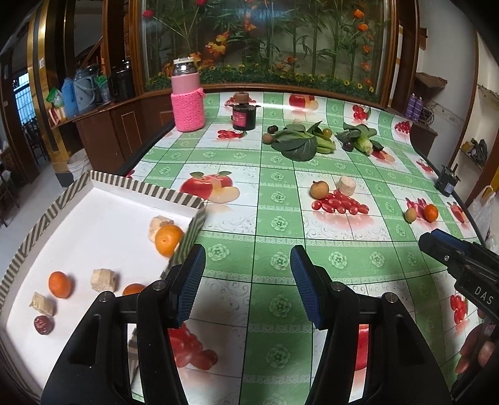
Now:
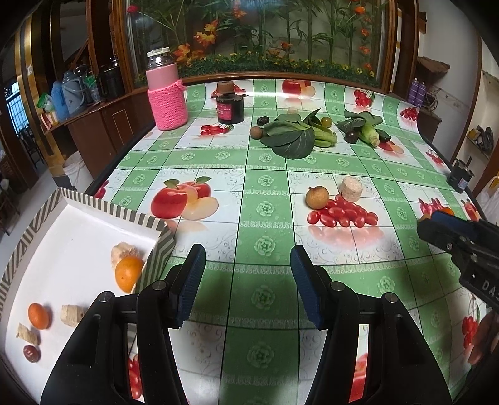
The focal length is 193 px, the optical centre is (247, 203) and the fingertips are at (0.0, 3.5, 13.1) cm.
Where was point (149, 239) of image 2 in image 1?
[184, 215]
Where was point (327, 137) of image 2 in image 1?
[327, 145]
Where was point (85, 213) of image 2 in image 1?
[114, 195]
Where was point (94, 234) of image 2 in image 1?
[126, 212]
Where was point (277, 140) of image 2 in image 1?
[286, 145]
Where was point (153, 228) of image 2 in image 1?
[188, 205]
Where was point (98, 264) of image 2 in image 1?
[131, 236]
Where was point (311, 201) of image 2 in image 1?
[315, 191]
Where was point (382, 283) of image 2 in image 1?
[373, 257]
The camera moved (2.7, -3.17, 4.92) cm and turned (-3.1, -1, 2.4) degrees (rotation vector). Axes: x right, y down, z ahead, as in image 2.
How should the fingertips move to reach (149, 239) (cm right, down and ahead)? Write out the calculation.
Same point in image 1: (184, 215)
Lens distortion: too large to triangulate
Depth ≈ 18.1 cm
Right of the camera ≈ -10.2 cm
Down from the camera ≈ 3.7 cm
Offset = (right, down, depth) - fingertips = (-10.2, 3.7, 18.1) - (0.0, 3.5, 13.1) = (-10.2, 0.2, 5.0) cm
Is that point where the fingertips would close? no
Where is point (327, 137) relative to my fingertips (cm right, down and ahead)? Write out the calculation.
Same point in image 1: (327, 145)
Lens distortion: too large to triangulate
Depth ≈ 29.7 cm
Right of the camera ≈ 13.8 cm
Down from the camera ≈ -11.4 cm
Offset = (right, down, depth) - fingertips = (13.8, -11.4, 29.7) - (0.0, 3.5, 13.1) = (13.8, -14.9, 16.6) cm
Is that point where the fingertips would close? no
